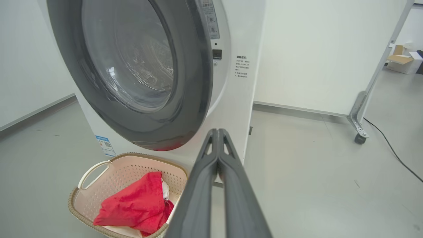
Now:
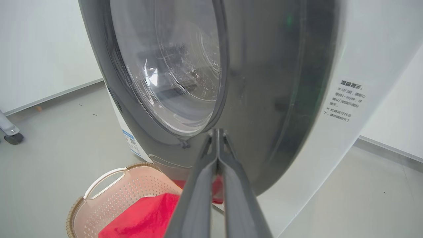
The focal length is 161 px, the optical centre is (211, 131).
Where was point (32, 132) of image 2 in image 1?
out of view
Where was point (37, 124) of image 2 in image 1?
out of view
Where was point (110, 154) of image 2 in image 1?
[85, 165]
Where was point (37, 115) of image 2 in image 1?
out of view
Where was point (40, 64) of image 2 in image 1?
out of view
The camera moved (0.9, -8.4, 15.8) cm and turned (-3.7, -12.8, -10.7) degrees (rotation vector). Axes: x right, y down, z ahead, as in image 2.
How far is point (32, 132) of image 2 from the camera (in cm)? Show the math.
In image 1: out of view, so can't triangulate
Depth by eye: about 72.9 cm
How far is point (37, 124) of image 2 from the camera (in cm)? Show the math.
In image 1: out of view, so can't triangulate
Depth by eye: about 77.8 cm
